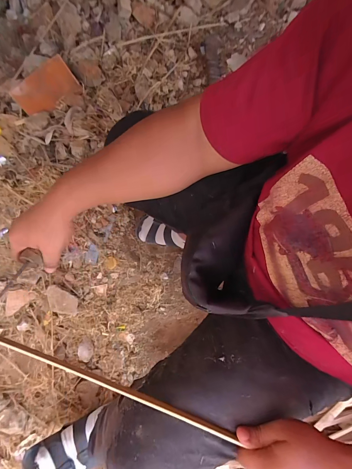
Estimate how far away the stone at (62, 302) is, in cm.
76.1
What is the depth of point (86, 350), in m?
0.73
